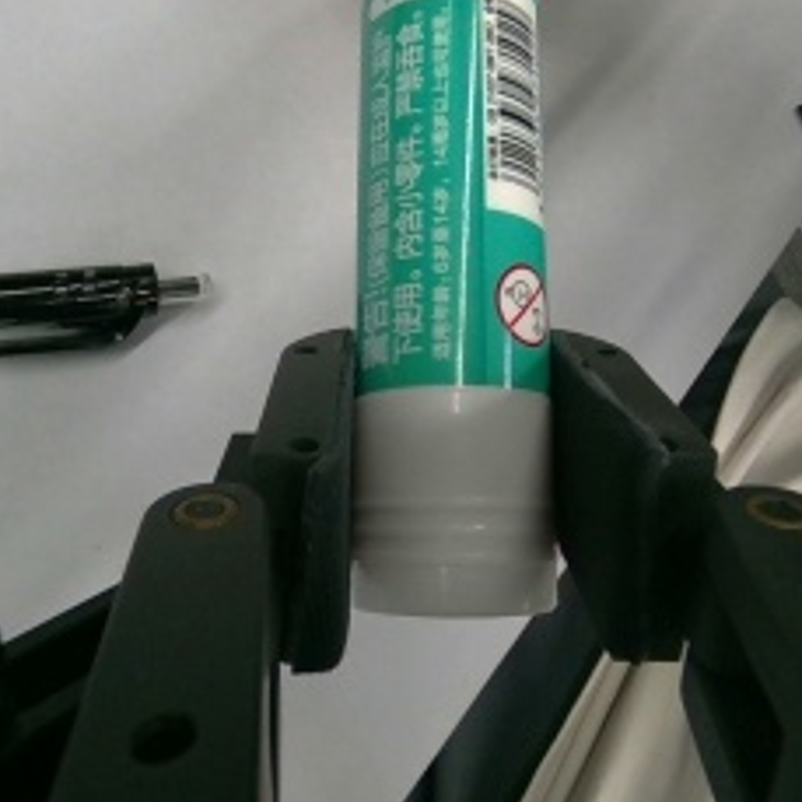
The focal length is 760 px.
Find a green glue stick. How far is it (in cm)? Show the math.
Position in the image: (453, 537)
Edges: (358, 292), (544, 292)
Apparent span = 544 - 358 = 186 px
Real span ~ 2.3 cm
Depth = focal length * real span / apparent span = 760 * 2.3 / 186 = 9.4 cm
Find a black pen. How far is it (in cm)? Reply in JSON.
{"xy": [57, 309], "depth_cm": 14.7}
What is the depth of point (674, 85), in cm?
23.5
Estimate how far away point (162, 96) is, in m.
0.166
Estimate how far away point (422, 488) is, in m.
0.089
